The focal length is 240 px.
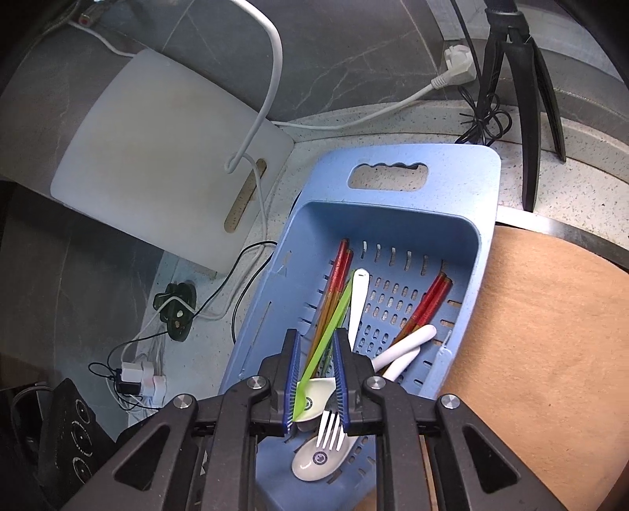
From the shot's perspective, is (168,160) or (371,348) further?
(168,160)

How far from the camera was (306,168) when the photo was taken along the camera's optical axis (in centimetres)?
37.7

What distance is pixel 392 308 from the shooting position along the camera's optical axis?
0.711 ft

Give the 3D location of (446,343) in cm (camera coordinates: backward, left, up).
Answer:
(-11.2, -6.9, -3.7)

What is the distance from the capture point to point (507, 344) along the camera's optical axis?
124 millimetres

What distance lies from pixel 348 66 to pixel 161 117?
27.7 centimetres

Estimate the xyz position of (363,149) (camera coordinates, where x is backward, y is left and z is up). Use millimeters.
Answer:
(-202, -44, 116)

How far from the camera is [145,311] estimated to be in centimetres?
55.0

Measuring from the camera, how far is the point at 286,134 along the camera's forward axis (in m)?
0.398

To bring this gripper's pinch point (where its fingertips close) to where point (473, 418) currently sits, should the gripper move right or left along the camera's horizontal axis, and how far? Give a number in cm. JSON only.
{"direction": "right", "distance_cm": 4.7}

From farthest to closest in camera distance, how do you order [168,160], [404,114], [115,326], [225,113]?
[115,326] → [225,113] → [168,160] → [404,114]

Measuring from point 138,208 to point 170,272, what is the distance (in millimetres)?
331

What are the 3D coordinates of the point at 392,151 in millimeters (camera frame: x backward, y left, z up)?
(-178, -64, 102)

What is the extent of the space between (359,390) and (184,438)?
0.058m

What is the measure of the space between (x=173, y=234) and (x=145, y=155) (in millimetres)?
136

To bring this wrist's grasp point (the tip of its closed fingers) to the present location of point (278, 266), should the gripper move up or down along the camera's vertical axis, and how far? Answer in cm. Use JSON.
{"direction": "up", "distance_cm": 4.3}

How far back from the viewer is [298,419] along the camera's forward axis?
0.685 feet

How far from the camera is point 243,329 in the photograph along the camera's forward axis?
228 mm

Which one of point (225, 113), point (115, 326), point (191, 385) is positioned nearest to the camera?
point (225, 113)

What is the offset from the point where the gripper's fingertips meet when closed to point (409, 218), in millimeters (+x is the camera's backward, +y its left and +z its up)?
(-34, -67, 76)

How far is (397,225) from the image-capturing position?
18.2 centimetres

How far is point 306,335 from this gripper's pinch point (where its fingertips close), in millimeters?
142

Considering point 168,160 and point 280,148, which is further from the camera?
point 280,148

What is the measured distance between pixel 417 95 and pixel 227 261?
373mm

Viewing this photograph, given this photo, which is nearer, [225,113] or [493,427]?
[493,427]

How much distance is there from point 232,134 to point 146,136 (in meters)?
0.144

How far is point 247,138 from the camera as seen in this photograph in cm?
19.9
